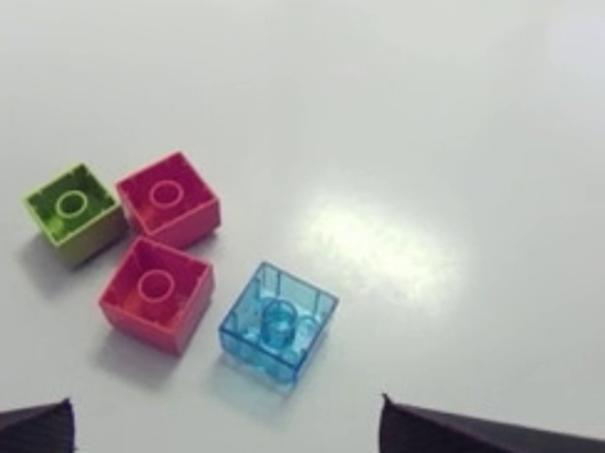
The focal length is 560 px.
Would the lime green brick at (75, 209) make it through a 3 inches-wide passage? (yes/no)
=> yes
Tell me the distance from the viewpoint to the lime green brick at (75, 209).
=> 9.2 inches
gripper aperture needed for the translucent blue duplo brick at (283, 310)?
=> 1.2 inches
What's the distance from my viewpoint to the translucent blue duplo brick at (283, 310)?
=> 7.8 inches
